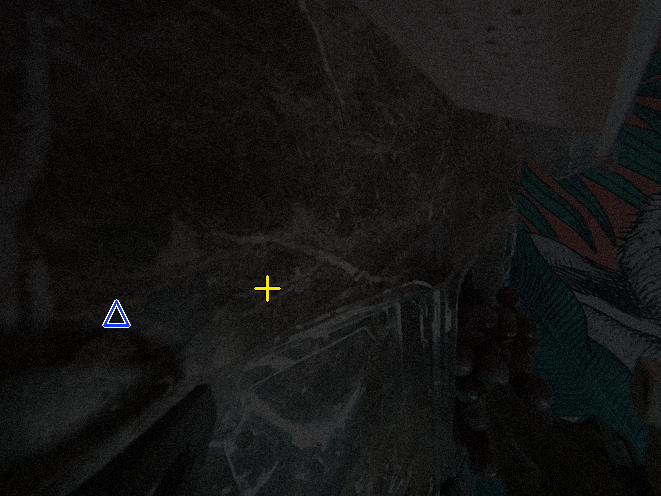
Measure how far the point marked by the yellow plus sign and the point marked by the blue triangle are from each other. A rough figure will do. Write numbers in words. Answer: five centimetres
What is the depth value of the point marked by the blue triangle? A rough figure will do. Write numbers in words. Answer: nine centimetres
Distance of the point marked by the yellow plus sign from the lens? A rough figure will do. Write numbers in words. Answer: thirteen centimetres
